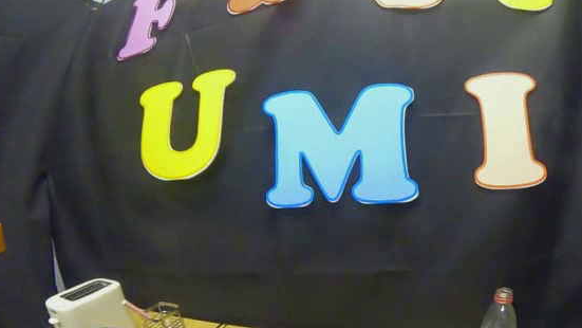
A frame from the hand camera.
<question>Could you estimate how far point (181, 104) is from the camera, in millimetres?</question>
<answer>924 millimetres</answer>
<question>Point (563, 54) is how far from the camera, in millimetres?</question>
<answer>586 millimetres</answer>
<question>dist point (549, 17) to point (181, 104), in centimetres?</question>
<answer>100.3 centimetres</answer>
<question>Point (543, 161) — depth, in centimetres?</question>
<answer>60.1 centimetres</answer>
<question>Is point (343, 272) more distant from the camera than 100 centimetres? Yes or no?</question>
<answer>no</answer>
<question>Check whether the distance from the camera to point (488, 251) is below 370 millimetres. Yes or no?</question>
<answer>no</answer>
